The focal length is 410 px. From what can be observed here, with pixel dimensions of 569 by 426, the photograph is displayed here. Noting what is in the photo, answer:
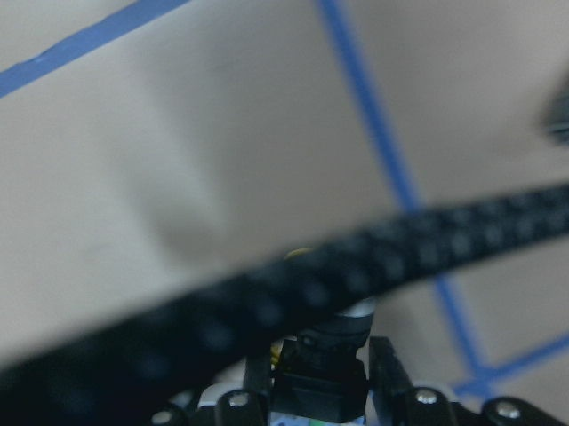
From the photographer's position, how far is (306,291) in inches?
6.30

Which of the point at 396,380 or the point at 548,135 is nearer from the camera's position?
the point at 396,380

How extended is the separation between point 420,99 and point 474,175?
4.7 cm

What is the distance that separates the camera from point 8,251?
20.6 centimetres

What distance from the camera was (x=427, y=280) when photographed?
0.704 ft

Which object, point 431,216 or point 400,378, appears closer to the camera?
point 400,378

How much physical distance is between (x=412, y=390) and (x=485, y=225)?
125 millimetres

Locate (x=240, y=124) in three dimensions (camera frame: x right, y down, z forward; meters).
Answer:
(-0.023, -0.044, 0.200)

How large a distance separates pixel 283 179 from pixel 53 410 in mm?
131

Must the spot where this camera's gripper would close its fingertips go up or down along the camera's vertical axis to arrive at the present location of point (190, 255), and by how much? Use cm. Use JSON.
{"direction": "up", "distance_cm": 3.7}

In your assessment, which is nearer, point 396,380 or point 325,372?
point 396,380

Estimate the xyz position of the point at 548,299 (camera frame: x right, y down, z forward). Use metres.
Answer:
(0.139, 0.045, 0.220)

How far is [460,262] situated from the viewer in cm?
21.3

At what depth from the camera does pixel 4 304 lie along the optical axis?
0.210m

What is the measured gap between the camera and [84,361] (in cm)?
15.2

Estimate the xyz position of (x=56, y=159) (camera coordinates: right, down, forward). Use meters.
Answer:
(-0.112, -0.027, 0.200)

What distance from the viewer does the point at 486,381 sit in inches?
8.88

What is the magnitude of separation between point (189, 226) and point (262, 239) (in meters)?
0.037

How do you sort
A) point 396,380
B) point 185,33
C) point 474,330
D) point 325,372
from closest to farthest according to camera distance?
point 396,380, point 325,372, point 185,33, point 474,330

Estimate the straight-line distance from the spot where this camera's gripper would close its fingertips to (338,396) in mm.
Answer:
22

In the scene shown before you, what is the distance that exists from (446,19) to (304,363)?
0.169m

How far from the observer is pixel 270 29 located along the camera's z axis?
194 millimetres

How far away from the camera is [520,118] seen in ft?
0.668

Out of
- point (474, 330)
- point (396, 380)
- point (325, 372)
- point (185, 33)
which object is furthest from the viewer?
point (474, 330)

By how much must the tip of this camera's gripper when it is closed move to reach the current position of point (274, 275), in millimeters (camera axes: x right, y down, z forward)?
(-18, -32, 9)

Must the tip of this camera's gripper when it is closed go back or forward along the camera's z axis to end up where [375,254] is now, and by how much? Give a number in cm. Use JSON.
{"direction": "forward", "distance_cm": 2.6}

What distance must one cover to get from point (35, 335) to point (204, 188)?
0.385 ft
